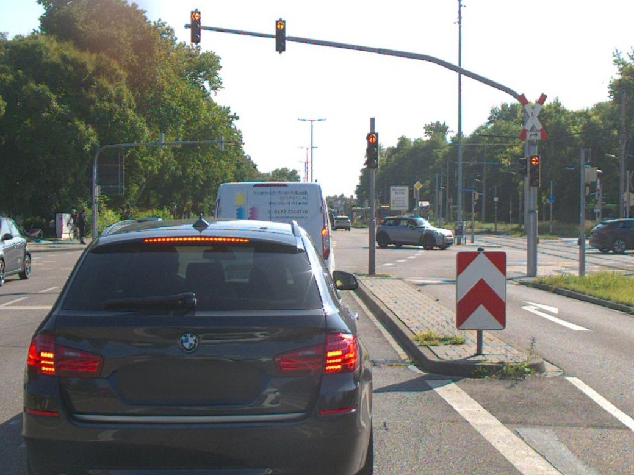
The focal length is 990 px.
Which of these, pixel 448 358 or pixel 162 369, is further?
pixel 448 358

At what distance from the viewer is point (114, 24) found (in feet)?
217

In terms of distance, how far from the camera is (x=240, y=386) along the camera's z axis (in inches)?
183

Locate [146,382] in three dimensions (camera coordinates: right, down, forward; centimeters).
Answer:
(-78, 63, 452)

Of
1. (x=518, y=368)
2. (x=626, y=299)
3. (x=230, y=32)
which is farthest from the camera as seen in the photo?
(x=230, y=32)

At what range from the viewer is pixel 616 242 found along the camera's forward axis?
47.2 metres

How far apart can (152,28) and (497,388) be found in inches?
2437

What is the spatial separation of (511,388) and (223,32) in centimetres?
1955

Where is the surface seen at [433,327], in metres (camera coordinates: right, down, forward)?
(1.45, 1.07, 12.32)

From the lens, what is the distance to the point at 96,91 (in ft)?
189

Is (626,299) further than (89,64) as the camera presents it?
No

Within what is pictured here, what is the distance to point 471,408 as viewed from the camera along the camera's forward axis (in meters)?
7.97

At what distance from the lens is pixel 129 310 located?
4.57 metres

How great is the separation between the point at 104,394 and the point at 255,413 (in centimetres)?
72

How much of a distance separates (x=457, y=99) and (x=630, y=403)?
158ft

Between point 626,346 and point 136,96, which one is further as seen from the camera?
point 136,96

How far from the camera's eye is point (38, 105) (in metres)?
54.5

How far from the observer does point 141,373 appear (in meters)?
4.31

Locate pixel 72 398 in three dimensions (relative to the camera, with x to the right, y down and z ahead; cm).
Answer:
(-112, 70, 449)

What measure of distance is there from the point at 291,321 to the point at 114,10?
216 feet

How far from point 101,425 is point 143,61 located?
6291 cm

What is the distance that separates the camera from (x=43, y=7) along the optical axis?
6696 centimetres

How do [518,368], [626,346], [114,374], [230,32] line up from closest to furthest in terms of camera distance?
[114,374] < [518,368] < [626,346] < [230,32]
